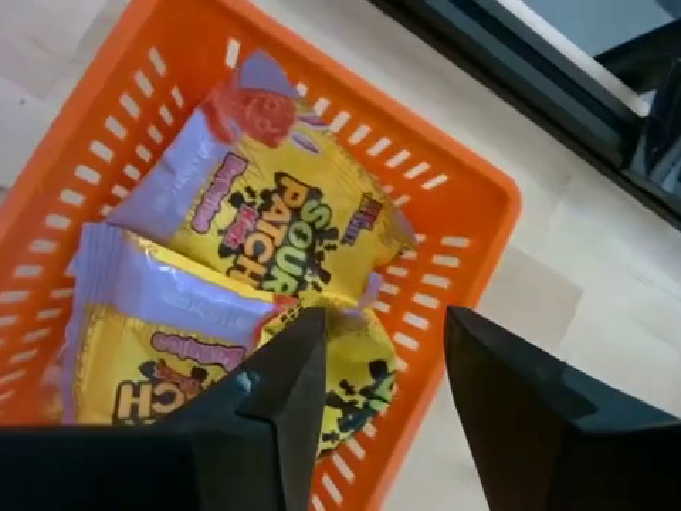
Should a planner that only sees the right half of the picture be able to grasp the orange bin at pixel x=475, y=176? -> Yes.
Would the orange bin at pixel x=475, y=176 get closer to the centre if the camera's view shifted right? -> Yes.
